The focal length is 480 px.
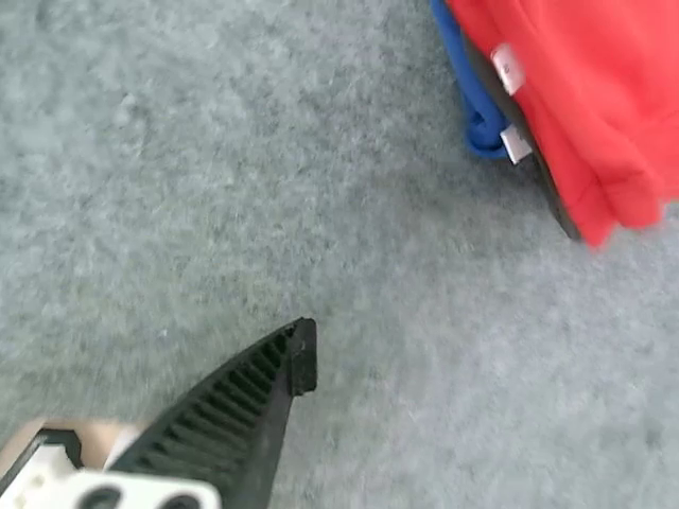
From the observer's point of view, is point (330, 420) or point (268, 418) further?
point (330, 420)

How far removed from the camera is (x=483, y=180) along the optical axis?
0.241 meters

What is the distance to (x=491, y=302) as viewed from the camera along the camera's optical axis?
251 millimetres

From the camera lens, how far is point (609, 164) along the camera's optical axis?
0.572 feet

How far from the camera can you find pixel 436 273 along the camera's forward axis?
0.241m

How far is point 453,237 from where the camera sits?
0.791ft

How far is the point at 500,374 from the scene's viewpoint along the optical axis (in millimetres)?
258

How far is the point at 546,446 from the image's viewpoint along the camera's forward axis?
271 mm

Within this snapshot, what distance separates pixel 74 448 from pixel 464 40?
0.240 m

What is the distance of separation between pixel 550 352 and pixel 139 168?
0.227m

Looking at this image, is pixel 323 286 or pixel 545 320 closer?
pixel 323 286

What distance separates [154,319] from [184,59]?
11.3 cm

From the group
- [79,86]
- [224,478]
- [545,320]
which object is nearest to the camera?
[224,478]

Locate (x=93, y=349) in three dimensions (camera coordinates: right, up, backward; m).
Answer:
(-0.111, -0.041, -0.209)

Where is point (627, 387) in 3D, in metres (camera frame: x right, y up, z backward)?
(0.161, -0.077, -0.278)

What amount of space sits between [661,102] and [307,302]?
173 millimetres

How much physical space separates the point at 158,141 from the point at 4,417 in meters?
0.136

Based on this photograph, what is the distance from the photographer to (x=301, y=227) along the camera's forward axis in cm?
22.2

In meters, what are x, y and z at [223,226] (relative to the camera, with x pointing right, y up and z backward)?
(-0.057, 0.013, -0.214)

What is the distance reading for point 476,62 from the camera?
0.192 m

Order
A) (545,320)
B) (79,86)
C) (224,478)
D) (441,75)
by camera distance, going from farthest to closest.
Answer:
(545,320) > (441,75) > (79,86) > (224,478)

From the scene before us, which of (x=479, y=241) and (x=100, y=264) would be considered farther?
(x=479, y=241)

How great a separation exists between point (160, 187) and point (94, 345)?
0.244 feet
